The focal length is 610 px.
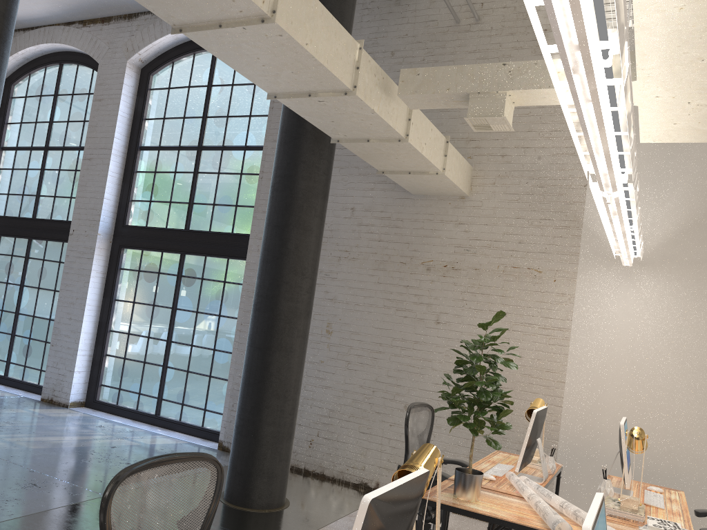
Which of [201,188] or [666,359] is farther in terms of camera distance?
[201,188]

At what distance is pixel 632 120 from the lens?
223cm

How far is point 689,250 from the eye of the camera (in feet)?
16.8

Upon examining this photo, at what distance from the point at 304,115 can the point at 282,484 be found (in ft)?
9.95

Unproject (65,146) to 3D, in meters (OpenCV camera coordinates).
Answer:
(-4.32, -1.92, 9.18)

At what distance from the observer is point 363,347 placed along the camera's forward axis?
20.7 ft

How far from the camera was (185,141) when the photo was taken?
8154 mm

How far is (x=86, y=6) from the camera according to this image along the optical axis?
8.43 m

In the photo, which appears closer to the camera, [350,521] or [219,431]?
[350,521]

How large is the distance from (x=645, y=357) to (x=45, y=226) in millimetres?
8164

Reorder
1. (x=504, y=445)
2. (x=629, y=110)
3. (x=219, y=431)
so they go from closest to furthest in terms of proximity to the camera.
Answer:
1. (x=629, y=110)
2. (x=504, y=445)
3. (x=219, y=431)

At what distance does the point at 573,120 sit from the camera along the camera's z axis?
5667 mm

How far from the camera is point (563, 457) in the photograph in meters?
5.34

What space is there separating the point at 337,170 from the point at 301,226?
1.67m

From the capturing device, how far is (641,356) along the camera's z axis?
518cm

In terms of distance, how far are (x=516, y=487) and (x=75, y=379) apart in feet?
20.9

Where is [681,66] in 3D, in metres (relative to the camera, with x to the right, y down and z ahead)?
(1.60, -1.02, 3.00)

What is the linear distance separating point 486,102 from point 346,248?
3110 millimetres

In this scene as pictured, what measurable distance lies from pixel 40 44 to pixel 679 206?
8996mm

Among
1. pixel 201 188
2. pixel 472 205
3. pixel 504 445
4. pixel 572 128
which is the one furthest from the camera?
pixel 201 188

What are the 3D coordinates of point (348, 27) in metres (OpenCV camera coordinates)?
(-0.05, -2.21, 5.48)

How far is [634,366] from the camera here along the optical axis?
5187 millimetres

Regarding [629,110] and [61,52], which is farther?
[61,52]
